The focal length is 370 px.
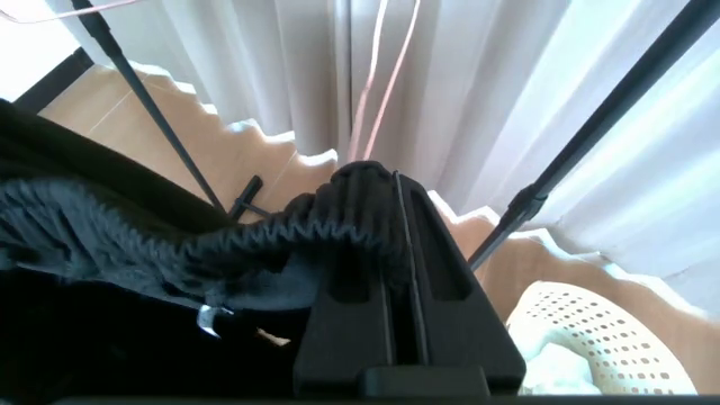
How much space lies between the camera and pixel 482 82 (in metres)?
0.851

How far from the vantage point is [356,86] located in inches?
37.90

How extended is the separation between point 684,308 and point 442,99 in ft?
3.665

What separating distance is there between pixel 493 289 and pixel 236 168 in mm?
1049

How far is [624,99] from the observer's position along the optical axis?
0.286 metres

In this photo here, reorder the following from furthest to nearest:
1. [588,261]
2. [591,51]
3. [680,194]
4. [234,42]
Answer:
[588,261], [234,42], [680,194], [591,51]

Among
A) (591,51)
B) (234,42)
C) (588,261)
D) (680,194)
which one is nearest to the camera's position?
(591,51)

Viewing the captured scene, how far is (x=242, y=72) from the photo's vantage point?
1.201 metres

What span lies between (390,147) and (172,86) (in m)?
1.088

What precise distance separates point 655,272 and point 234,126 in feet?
5.366

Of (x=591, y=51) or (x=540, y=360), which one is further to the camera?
(x=540, y=360)

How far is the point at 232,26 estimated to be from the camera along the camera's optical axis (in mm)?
1012

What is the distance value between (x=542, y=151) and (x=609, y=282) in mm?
648

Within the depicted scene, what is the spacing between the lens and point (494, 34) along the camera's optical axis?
0.737 m

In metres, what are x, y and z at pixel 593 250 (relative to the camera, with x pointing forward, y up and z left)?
(1.204, -0.151, -0.777)

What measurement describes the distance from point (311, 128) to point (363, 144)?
0.210m

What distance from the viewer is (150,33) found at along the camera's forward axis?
135.8 cm

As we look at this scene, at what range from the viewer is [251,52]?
1069mm

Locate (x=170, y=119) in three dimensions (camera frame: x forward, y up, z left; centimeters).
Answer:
(154.3, 36.0, 80.0)

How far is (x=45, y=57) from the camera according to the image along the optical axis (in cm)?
140.2

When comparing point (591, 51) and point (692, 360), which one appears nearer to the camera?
point (591, 51)

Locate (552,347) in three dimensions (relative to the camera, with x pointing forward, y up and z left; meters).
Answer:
(1.116, -0.437, -0.595)

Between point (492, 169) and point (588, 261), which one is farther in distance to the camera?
point (588, 261)
